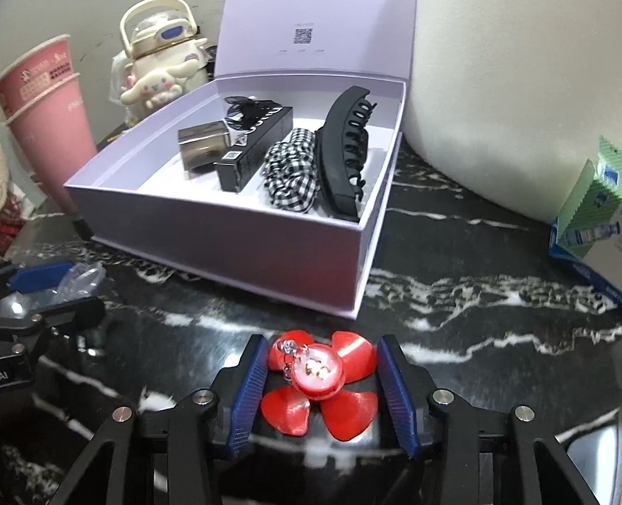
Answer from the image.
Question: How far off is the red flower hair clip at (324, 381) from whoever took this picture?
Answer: 8.8 cm.

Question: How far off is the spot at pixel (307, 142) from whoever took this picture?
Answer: 20.2 cm.

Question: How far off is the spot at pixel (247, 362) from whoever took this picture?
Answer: 9.2 cm.

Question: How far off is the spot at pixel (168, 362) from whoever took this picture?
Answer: 12.5 cm.

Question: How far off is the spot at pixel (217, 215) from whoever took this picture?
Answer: 11.4 cm.

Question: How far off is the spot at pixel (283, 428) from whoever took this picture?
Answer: 9.9 cm.

